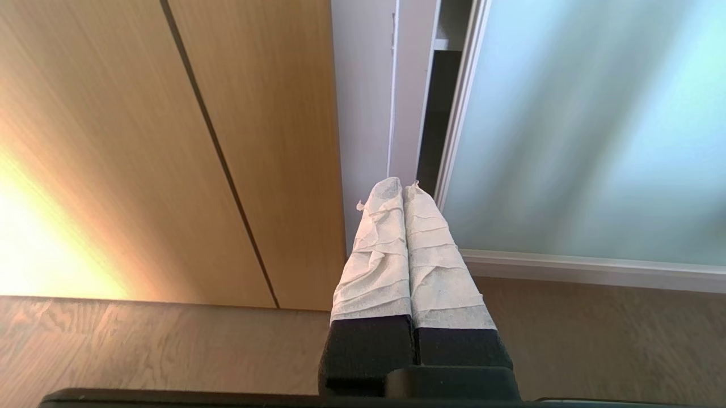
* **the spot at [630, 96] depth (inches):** 22.1
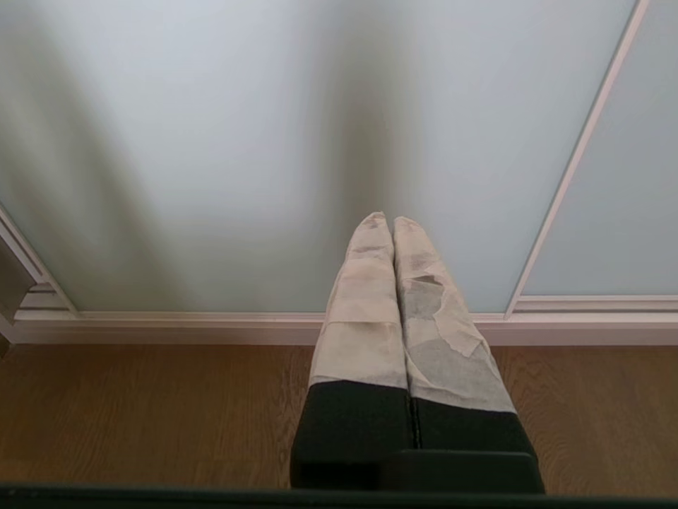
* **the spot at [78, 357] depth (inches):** 34.8
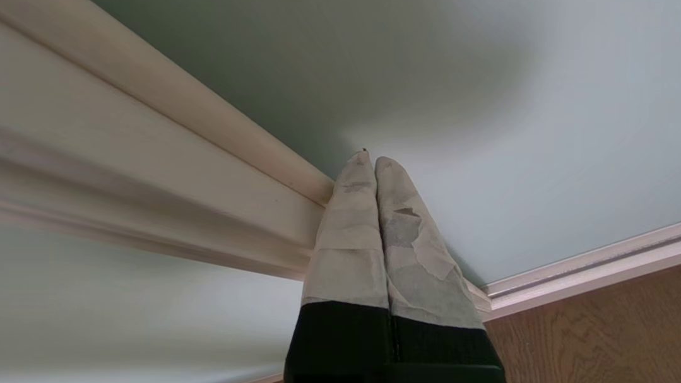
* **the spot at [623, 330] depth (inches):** 27.6
